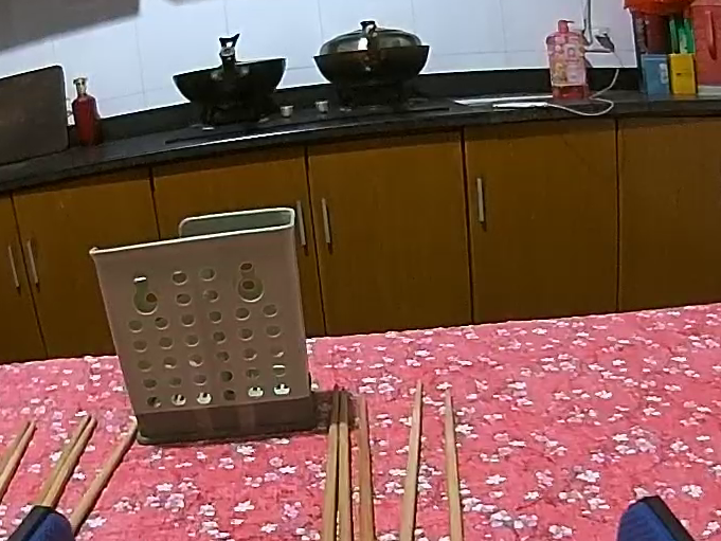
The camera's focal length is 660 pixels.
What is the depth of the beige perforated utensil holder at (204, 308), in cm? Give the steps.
Physical size: about 12.9 cm
Opposite edges: (113, 338), (303, 317)
Apparent size = sqrt((303 - 113)^2 + (338 - 317)^2) = 191 px
Depth = focal length * physical size / apparent size = 660 * 12.9 / 191 = 44.6 cm
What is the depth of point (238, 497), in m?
0.38
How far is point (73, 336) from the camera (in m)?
1.62
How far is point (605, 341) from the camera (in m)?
0.54
